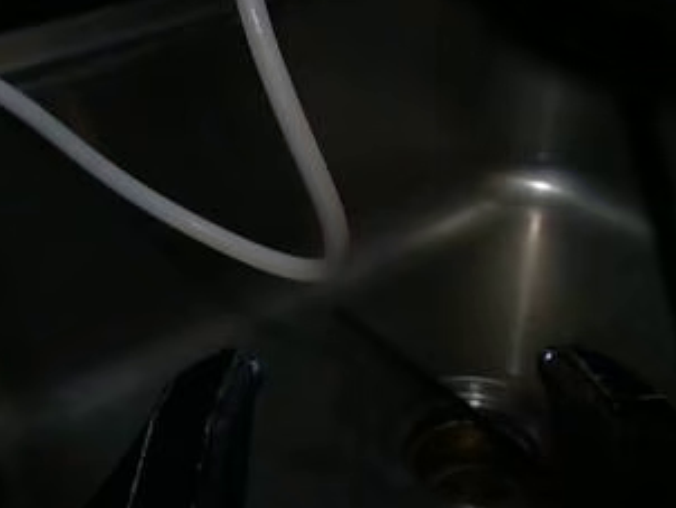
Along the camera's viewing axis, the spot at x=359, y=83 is 576 millimeters out.
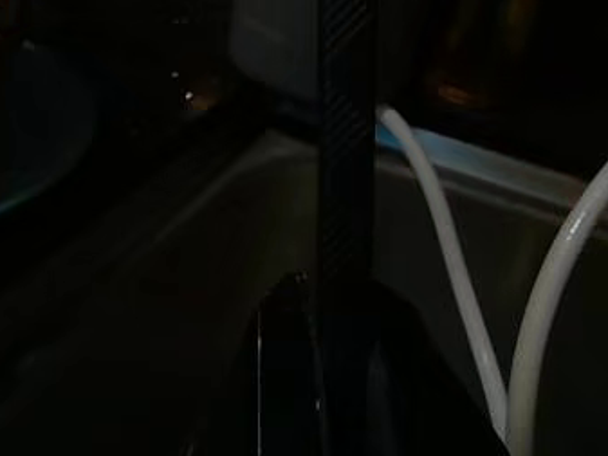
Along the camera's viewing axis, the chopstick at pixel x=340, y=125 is 81 millimeters out.
